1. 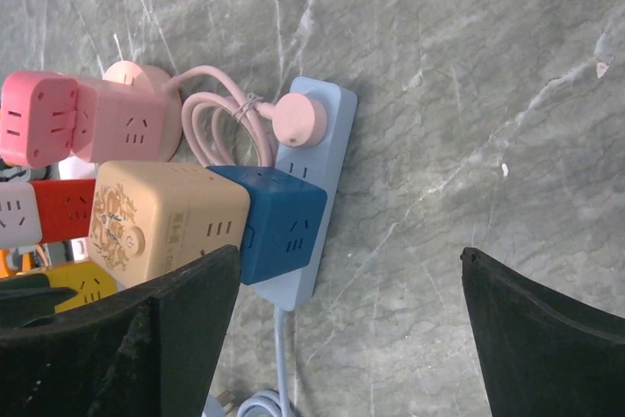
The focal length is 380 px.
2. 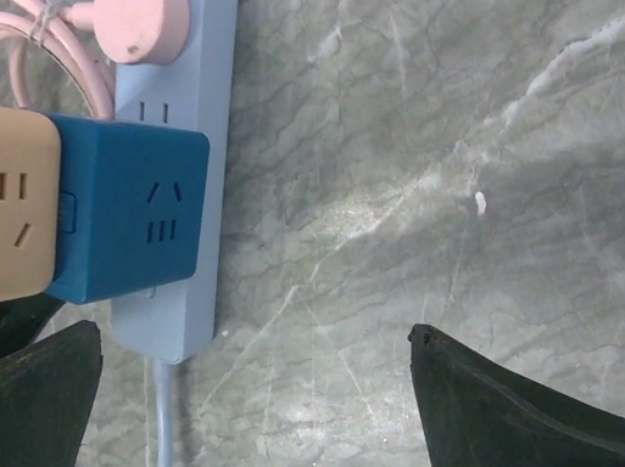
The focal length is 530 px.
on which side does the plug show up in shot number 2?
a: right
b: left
b
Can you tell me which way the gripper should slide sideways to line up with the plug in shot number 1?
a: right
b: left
b
